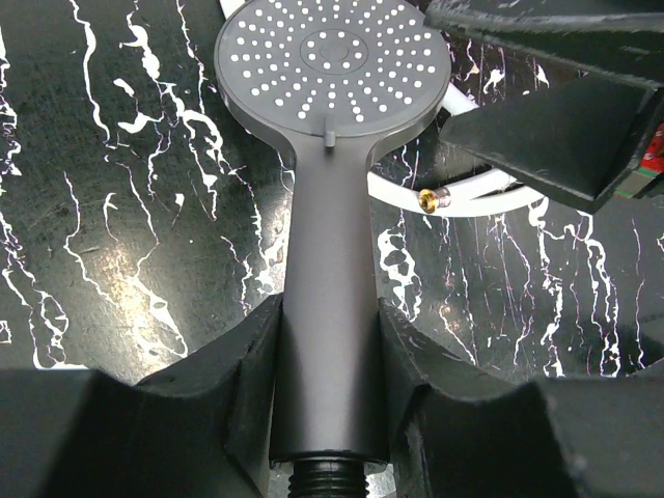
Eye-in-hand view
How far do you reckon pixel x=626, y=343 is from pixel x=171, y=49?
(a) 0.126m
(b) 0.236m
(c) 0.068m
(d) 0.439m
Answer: d
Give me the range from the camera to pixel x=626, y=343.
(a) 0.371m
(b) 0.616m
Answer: a
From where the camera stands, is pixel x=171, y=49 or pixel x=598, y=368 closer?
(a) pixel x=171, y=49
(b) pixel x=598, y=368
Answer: a
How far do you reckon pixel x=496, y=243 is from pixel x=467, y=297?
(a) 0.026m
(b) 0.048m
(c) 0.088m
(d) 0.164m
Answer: b
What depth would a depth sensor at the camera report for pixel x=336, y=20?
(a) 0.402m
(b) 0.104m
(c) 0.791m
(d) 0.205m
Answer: d
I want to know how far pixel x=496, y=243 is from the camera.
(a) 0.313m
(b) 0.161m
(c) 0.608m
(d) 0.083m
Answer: a
